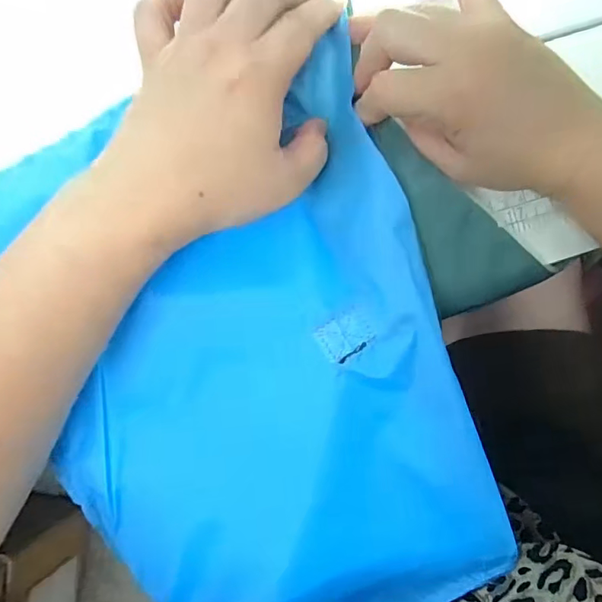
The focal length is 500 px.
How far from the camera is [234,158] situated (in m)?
0.231

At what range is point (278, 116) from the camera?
9.41 inches

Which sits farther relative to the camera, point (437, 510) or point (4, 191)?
point (4, 191)

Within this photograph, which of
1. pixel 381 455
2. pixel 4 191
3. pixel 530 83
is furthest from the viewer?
pixel 4 191

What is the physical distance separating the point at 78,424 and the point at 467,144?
24.1cm

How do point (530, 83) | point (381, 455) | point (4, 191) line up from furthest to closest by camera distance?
1. point (4, 191)
2. point (381, 455)
3. point (530, 83)

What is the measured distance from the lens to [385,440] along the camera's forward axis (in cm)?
25.4

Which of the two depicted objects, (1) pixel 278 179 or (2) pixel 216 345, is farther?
(2) pixel 216 345

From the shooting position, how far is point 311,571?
270 millimetres

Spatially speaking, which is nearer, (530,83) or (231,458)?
(530,83)

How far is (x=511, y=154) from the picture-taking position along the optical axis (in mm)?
232

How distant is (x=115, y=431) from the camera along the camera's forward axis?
0.277 metres

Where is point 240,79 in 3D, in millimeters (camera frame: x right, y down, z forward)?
(-22, -93, 229)

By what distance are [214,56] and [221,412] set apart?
0.552 feet

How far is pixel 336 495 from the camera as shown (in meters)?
0.263

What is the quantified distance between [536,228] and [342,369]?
140 millimetres

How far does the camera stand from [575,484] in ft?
1.523

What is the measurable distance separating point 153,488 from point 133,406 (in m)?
0.046

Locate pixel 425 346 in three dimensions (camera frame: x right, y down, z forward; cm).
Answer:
(6.4, 2.3, 24.0)

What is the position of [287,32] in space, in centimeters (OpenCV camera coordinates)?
(-0.3, -12.0, 24.2)

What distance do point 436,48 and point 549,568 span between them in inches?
10.22

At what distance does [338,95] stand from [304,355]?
0.141 metres

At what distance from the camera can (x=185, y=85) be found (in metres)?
0.235
